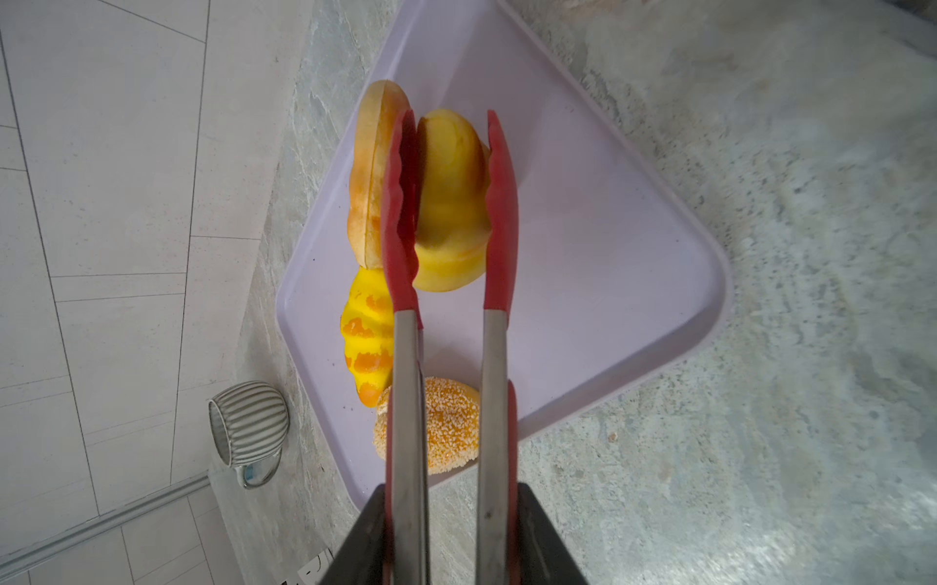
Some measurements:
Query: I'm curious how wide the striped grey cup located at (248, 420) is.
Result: 11.0 centimeters.
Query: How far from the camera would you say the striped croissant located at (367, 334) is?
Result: 25.8 centimeters.
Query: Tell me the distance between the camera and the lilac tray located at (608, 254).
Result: 17.2 centimeters.
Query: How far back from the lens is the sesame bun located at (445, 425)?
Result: 20.9 centimeters.
